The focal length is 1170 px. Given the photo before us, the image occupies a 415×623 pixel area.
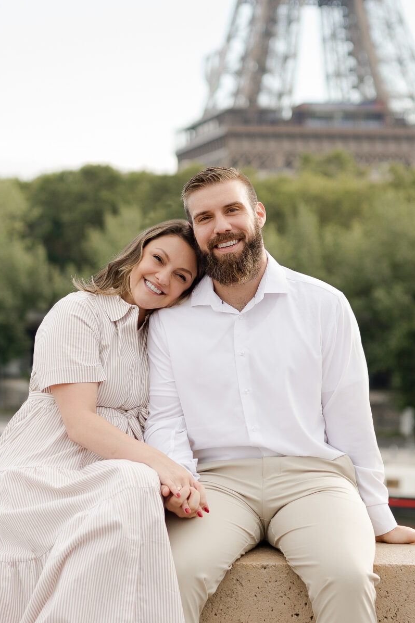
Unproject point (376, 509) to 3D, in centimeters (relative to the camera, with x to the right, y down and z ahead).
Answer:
(48, 57, 337)

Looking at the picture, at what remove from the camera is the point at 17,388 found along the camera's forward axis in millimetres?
48538

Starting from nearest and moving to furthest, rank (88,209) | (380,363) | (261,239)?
1. (261,239)
2. (380,363)
3. (88,209)

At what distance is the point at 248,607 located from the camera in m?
3.05

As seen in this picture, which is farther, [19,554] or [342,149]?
[342,149]

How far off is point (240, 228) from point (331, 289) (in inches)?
12.8

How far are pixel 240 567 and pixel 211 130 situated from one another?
62755 mm

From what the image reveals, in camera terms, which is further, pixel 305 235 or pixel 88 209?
pixel 88 209

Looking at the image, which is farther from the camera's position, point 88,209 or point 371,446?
point 88,209

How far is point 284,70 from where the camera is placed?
66090mm

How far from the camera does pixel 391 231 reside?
40.3 meters

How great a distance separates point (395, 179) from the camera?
50115mm

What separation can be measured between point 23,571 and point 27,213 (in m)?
48.4

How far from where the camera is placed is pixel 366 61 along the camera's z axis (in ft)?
217

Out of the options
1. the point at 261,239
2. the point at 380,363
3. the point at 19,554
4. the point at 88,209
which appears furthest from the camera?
the point at 88,209

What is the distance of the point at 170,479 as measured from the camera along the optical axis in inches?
119

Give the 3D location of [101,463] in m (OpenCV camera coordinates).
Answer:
(-0.27, 0.39, 2.99)

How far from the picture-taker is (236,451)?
3.33 metres

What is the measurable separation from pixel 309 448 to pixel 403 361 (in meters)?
36.1

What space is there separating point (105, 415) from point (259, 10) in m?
65.8

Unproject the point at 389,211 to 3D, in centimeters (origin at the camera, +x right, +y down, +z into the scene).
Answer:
(627, -345, 4052)

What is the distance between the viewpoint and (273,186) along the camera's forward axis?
163 feet

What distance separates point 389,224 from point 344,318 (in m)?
37.5
